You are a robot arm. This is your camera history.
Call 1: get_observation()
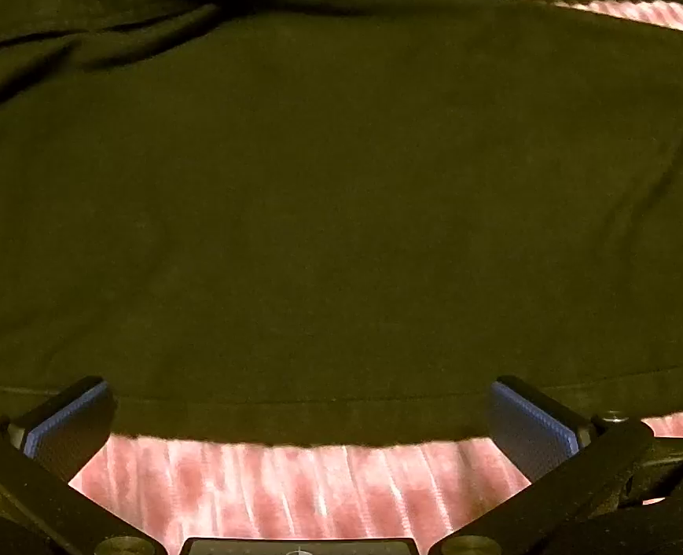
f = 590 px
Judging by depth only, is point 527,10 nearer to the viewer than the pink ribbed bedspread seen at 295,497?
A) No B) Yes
A
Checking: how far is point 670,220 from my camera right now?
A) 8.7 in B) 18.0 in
A
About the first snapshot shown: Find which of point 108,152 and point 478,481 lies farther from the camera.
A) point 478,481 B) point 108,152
B
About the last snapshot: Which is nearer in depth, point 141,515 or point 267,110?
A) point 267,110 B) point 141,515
B
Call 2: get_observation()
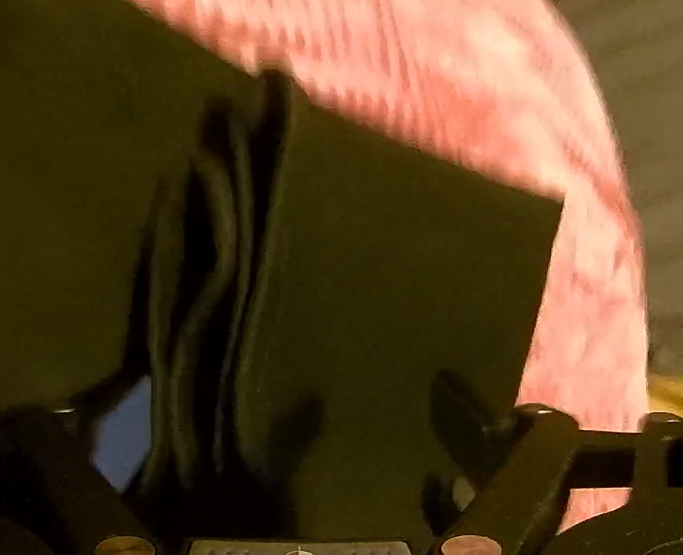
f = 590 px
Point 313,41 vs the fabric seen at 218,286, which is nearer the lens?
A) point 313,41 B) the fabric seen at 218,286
B
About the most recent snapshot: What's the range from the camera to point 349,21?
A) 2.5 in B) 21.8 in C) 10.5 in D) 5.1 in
C
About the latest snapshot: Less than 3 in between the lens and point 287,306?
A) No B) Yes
A
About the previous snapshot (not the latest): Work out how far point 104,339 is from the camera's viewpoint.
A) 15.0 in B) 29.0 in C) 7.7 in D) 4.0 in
C
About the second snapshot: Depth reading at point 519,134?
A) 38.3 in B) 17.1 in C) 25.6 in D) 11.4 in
B
